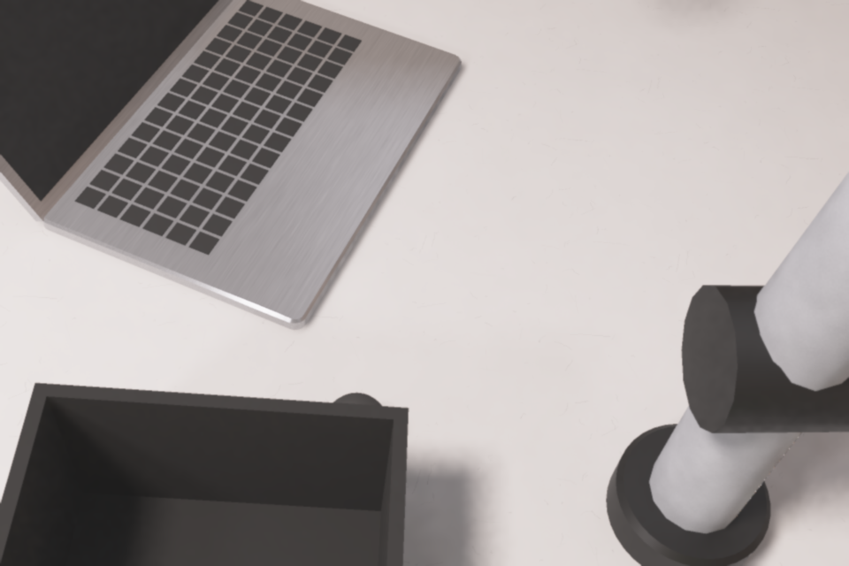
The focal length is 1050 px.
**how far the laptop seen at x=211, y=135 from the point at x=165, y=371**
~21.1 cm

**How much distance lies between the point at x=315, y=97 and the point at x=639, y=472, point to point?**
~40.5 cm

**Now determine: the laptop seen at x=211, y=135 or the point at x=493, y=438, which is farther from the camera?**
the laptop seen at x=211, y=135

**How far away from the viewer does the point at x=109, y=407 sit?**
~56.5 cm

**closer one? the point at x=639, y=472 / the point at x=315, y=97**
the point at x=639, y=472

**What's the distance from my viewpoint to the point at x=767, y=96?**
~93.3 cm

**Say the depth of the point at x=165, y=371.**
~71.0 cm

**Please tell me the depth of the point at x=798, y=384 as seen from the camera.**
~49.7 cm

